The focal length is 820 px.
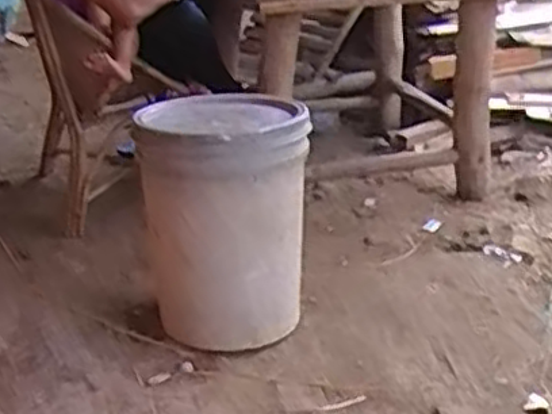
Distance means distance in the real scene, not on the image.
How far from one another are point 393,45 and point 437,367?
5.079 ft

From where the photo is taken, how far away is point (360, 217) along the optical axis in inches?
76.39

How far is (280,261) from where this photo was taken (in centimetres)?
140.1

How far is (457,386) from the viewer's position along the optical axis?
1.298 meters

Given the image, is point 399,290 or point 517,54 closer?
point 399,290

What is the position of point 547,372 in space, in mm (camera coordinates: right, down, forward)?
(432, 265, 1337)

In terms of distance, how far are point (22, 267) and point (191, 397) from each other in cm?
74.0

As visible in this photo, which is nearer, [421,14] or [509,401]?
[509,401]

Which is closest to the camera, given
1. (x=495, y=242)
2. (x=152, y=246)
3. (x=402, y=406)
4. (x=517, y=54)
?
(x=402, y=406)

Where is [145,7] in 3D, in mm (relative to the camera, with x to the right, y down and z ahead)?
(-324, -495, 2029)

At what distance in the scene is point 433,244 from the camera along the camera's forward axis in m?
1.842

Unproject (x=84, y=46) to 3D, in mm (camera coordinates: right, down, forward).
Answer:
(-498, -417, 2115)

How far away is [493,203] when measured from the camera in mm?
2074

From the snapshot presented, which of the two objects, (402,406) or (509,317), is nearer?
(402,406)

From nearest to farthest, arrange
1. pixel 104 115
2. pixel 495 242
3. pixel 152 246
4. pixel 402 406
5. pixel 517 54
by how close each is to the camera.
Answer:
pixel 402 406
pixel 152 246
pixel 495 242
pixel 104 115
pixel 517 54

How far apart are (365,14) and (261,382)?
182.2cm

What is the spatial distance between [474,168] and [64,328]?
1113mm

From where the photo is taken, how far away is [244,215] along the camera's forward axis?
1.341 meters

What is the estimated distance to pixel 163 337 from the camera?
1487 mm

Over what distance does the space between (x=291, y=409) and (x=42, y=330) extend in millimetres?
605

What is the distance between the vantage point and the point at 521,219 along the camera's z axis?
195.2 centimetres

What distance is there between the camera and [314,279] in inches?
64.31

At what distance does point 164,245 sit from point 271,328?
0.235 m
